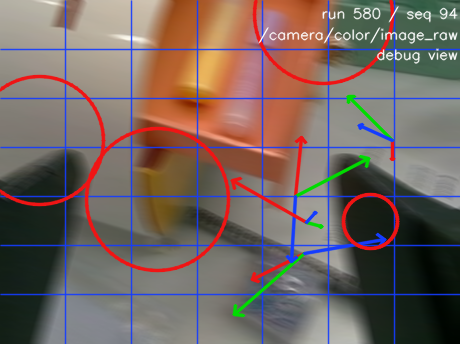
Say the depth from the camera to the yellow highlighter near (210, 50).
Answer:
It's about 32.0 cm away.
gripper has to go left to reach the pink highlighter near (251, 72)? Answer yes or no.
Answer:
No
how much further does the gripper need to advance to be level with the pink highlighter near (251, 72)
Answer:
Roughly 13.5 cm ahead of the tips.
